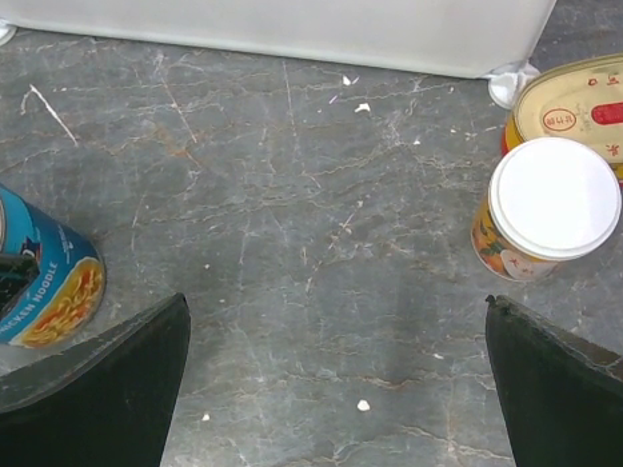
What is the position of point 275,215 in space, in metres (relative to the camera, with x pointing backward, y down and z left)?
(-0.356, -0.012, 0.024)

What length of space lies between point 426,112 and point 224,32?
0.499 ft

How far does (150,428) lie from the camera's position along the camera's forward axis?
0.395 feet

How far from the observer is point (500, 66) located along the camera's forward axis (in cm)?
34.1

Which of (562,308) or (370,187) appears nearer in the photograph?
(562,308)

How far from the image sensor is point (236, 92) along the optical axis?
38.7cm

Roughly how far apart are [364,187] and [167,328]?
240 millimetres

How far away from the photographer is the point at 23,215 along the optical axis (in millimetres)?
270

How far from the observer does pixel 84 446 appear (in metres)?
0.090

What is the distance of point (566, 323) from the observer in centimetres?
31.1

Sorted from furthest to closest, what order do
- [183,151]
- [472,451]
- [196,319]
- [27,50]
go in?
1. [27,50]
2. [183,151]
3. [196,319]
4. [472,451]

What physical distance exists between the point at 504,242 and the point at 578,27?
0.202 metres

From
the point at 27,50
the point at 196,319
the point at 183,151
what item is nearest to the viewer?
the point at 196,319

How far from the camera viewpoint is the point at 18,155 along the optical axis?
395 mm

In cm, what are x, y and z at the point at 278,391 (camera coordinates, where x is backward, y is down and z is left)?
(-32.2, 9.8, 2.1)

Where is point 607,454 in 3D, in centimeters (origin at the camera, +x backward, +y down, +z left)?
(-7.9, 3.5, -4.7)

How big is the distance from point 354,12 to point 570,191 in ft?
0.554

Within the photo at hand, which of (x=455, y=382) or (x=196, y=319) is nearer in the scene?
(x=455, y=382)

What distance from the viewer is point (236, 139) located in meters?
0.376

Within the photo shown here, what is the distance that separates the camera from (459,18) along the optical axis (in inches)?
12.17

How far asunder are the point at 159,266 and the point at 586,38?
34.1 cm

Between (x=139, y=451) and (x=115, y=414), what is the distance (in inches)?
0.67

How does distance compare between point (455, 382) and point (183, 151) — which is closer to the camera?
point (455, 382)
